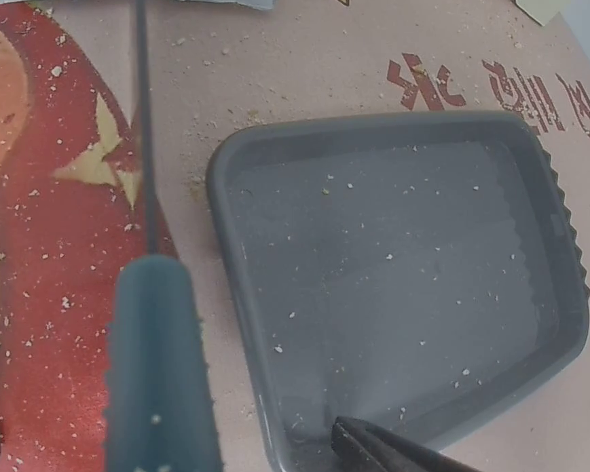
1. How far does the camera sit from point column 70, row 268?
86 mm.
2. What's the range from the camera to point column 351, row 253?
116 mm.
3. How far off is point column 198, row 220 from whoever took this picture?
104 mm.
4. What depth does the camera see point column 368, row 331 at?
110 mm.
5. Tell me the distance between the camera and point column 403, row 31.
165 mm.
6. Estimate, in the real 3D scene, the distance from point column 368, row 331 to point column 451, row 269.
43 mm.
7. What's the depth of point column 479, row 180 in this frame?
149 mm.
8. Is point column 451, row 269 less than 200 mm from the camera?
Yes.
